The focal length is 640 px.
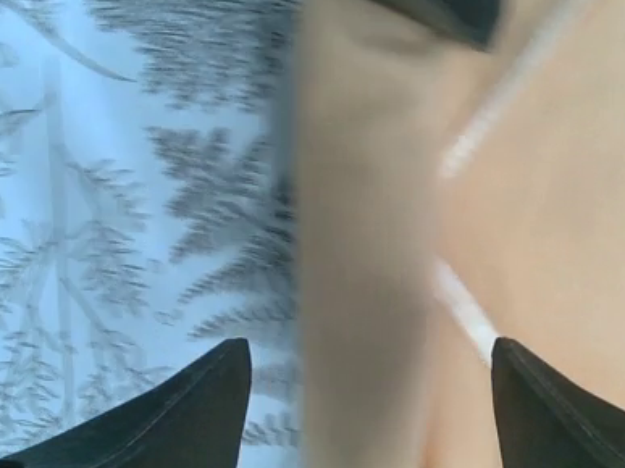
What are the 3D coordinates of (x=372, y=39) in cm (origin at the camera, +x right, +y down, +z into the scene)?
(1.6, -5.0, 16.7)

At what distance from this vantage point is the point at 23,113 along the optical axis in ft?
0.623

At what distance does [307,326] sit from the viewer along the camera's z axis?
0.634 feet

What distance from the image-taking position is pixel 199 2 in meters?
0.181

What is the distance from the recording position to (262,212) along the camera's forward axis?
0.194m

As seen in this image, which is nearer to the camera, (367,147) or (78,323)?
(367,147)

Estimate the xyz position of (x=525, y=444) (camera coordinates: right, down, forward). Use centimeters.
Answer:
(3.9, 3.9, 11.1)

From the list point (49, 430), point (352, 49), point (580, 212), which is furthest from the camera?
point (49, 430)

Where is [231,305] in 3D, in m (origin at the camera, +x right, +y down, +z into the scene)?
(-0.025, 0.023, 0.201)

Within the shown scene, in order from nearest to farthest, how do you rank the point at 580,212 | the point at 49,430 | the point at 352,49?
the point at 352,49
the point at 580,212
the point at 49,430

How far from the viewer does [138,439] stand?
0.087m

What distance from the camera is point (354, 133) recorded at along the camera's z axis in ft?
0.569

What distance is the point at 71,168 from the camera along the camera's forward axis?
0.193 meters

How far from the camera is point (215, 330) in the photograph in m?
0.203

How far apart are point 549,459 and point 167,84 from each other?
143 mm

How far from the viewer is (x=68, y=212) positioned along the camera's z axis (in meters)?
0.196

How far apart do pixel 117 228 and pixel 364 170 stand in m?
0.077

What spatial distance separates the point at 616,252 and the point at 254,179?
0.115 meters

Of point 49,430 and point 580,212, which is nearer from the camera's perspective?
point 580,212

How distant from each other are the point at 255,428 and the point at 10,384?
0.260 ft

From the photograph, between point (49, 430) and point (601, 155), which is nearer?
point (601, 155)

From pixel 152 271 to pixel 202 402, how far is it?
0.096m

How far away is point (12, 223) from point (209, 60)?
77 millimetres
